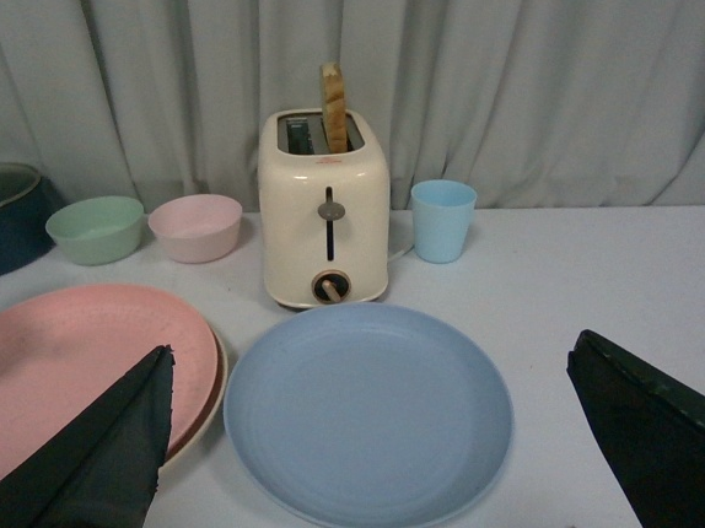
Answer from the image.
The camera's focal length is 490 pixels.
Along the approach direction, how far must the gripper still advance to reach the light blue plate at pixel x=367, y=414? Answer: About 19.9 cm, forward only.
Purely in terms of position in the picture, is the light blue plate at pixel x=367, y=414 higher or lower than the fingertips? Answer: The light blue plate at pixel x=367, y=414 is lower in the picture.
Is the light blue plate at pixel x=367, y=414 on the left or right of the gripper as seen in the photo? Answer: Right for the light blue plate at pixel x=367, y=414.
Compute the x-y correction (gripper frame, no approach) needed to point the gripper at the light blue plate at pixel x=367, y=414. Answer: Go 3.7 cm right and 25.5 cm down.
